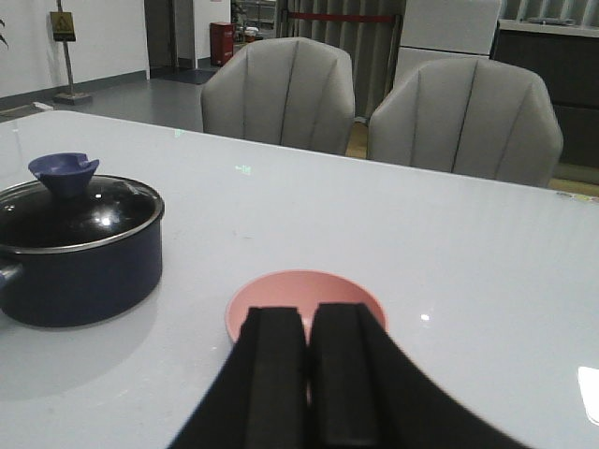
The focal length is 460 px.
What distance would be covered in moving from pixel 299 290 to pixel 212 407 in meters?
0.365

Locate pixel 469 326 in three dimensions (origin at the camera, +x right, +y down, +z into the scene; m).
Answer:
(0.170, 0.115, 0.472)

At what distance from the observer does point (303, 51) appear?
1.293 m

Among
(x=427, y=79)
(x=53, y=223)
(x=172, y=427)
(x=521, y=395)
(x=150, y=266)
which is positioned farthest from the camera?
(x=427, y=79)

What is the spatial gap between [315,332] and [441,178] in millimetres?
802

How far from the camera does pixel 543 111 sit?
1.044m

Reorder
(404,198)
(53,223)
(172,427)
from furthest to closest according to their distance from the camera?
(404,198)
(53,223)
(172,427)

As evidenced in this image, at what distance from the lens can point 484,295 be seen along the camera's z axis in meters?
0.524

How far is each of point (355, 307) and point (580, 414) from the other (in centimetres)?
37.2

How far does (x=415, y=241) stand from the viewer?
2.063ft

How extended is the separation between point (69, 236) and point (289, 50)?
40.42 inches

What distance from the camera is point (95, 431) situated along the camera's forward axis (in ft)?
1.113

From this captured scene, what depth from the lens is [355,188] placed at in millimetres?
793

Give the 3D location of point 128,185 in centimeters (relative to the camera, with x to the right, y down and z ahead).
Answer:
(-19.5, -3.2, 51.4)

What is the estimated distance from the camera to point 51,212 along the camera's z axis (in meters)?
0.439

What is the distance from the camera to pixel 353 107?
3.920 ft

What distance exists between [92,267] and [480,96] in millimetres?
1022

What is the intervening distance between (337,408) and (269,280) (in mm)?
355

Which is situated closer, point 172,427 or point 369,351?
point 369,351

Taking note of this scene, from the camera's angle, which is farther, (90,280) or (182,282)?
(182,282)

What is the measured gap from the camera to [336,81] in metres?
1.225

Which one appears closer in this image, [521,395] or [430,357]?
[521,395]

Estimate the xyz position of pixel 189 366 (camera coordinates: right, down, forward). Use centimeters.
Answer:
(-9.9, 13.2, 40.2)
